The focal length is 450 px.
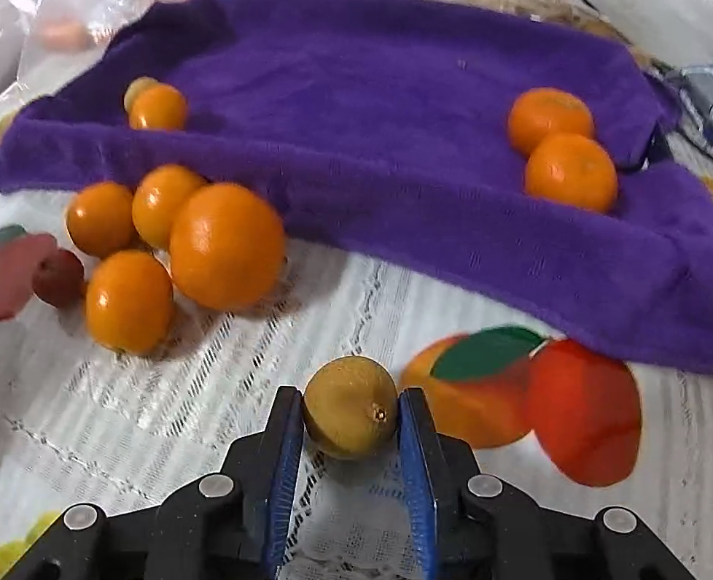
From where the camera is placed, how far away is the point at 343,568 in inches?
4.10

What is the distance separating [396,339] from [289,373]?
0.121 ft

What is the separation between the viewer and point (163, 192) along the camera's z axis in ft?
0.510

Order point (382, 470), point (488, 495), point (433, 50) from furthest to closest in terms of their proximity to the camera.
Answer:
point (433, 50) > point (382, 470) > point (488, 495)

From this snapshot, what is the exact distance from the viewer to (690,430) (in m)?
0.119

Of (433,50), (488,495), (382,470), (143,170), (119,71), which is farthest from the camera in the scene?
(433,50)

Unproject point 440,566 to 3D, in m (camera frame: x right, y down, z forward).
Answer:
(0.014, 0.045, 0.062)

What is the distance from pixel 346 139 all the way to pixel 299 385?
125mm

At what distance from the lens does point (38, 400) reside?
0.133m

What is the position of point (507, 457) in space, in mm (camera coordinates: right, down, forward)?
(45, 50, 122)

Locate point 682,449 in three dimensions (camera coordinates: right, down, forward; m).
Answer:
(0.110, 0.054, 0.116)

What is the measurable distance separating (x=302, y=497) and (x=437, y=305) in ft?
0.257

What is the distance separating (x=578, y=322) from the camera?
140mm

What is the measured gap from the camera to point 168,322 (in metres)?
0.143

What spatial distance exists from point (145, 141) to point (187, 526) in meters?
0.157

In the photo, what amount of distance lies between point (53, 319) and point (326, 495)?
13.1 cm

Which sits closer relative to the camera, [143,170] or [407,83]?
[143,170]

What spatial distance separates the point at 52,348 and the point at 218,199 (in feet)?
0.302

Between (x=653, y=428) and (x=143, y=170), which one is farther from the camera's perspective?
(x=143, y=170)

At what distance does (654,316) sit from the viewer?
128mm

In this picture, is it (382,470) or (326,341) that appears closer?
(382,470)

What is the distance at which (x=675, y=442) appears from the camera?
0.117 m

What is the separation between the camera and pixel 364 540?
0.358ft
